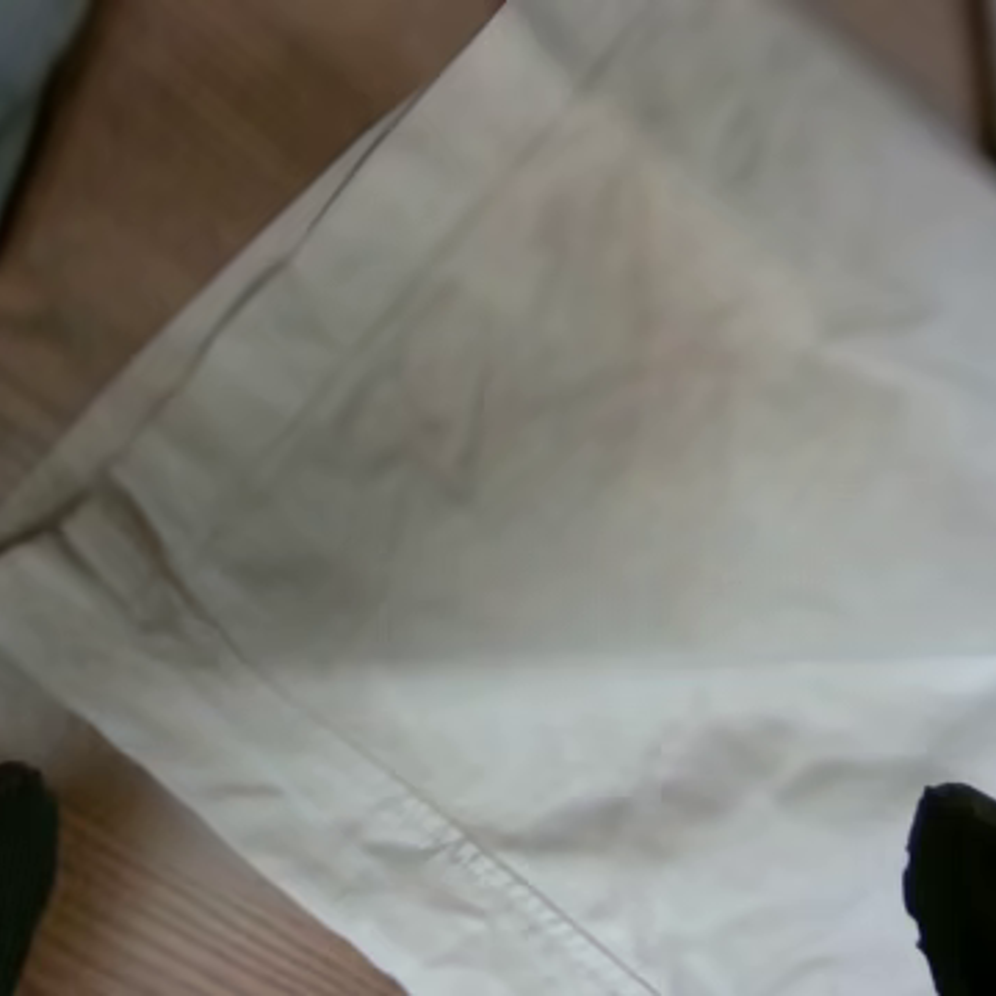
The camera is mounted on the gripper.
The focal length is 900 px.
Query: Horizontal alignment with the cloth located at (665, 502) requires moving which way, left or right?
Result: Right, judging by the image.
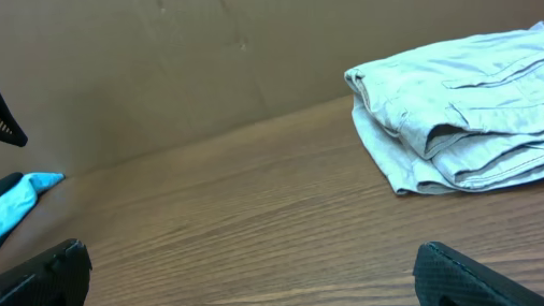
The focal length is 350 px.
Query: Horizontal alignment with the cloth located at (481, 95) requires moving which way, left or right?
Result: Right, judging by the image.
